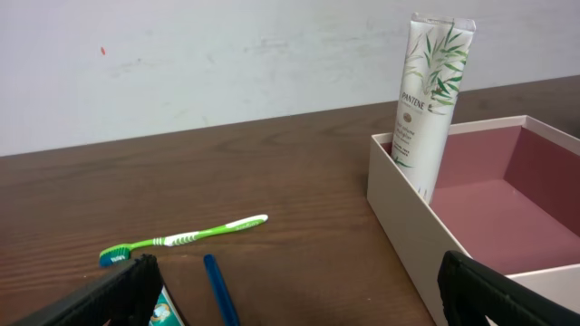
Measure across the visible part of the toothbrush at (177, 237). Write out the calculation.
Real span ≈ 18.1 cm
Opposite edges: (100, 259), (263, 214)
Span in the image = √((263 - 100)² + (259 - 214)²) = 169 px
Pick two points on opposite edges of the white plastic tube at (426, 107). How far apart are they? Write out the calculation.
Real span ≈ 4.8 cm
Opposite edges: (399, 103), (452, 111)
Span in the image = √((452 - 399)² + (111 - 103)²) = 54 px
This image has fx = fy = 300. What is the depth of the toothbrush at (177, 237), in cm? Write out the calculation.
Depth = focal length × real span / span in the image = 300 × 18.1 / 169 = 32.1 cm
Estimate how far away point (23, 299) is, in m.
0.28
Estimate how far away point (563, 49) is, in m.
0.66
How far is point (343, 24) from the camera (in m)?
0.55
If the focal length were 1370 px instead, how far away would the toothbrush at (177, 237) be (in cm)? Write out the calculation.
Depth = focal length × real span / span in the image = 1370 × 18.1 / 169 = 146.7 cm
